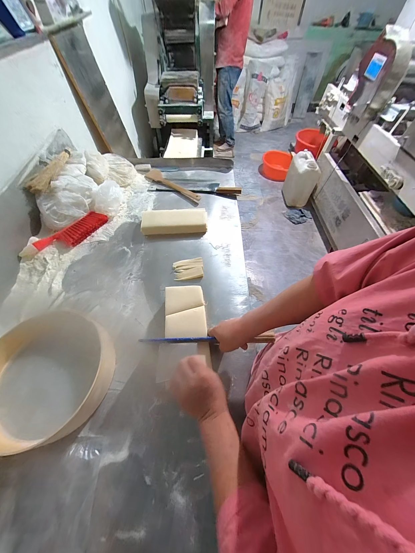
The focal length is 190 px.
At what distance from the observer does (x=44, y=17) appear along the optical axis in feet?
2.39

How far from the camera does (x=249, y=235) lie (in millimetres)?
2065

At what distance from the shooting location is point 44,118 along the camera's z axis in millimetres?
788

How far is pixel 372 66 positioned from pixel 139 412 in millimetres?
2727

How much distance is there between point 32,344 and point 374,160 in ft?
7.77

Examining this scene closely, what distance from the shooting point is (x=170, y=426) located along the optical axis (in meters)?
0.45

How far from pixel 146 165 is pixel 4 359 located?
1.00 m

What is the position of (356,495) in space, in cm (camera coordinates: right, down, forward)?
(10.4, 15.3, 13.2)

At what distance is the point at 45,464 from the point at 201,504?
1.118ft

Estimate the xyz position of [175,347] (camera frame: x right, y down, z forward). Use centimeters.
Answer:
(-7.5, 17.0, 45.1)

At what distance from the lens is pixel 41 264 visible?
682 millimetres

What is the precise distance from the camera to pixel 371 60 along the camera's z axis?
59.82 inches

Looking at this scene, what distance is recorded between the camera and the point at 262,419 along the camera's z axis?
242mm

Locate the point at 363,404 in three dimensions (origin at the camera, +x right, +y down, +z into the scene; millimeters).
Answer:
(134, 109, 162)

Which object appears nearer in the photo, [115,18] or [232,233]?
[232,233]

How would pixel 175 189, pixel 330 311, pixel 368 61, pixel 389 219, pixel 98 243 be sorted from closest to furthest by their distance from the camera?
pixel 330 311 → pixel 98 243 → pixel 175 189 → pixel 389 219 → pixel 368 61

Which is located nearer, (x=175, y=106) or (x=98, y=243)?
(x=98, y=243)

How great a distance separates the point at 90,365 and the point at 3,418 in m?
0.17

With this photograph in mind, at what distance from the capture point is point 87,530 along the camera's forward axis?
1.173 feet

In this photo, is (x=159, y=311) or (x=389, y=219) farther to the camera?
(x=389, y=219)

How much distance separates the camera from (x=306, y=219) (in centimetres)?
226.0

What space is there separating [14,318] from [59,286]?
0.15 metres

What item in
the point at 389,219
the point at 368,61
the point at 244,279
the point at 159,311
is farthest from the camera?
the point at 368,61
